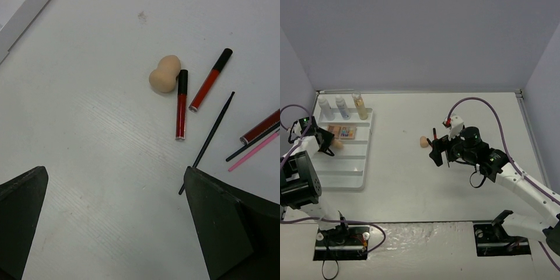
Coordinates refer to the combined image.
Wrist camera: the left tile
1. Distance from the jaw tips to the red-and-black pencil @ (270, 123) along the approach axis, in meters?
about 0.131 m
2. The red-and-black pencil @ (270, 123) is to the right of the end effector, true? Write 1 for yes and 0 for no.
1
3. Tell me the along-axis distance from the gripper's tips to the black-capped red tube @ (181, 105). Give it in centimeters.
about 16.7 cm
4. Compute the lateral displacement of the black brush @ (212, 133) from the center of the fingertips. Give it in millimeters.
right 135 mm
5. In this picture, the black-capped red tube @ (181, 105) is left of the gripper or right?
right
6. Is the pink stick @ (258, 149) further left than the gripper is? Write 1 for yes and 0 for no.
0
